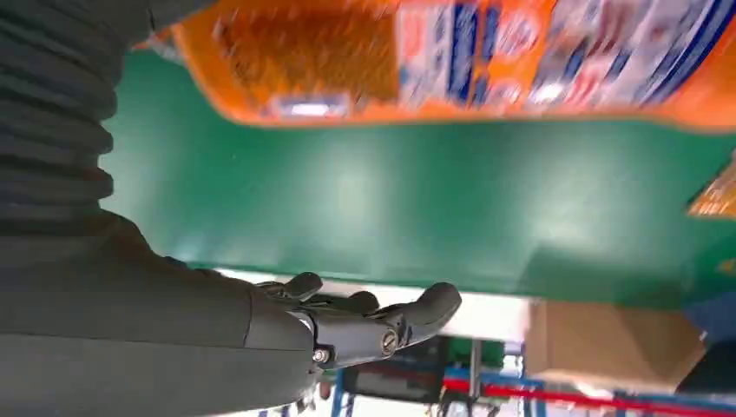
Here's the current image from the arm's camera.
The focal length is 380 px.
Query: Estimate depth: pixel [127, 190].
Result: 41.0 cm or so.
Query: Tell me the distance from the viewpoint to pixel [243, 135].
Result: Looks like 28.1 cm.
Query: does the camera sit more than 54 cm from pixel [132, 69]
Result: No
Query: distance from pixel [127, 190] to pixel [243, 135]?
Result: 21.8 cm or so.
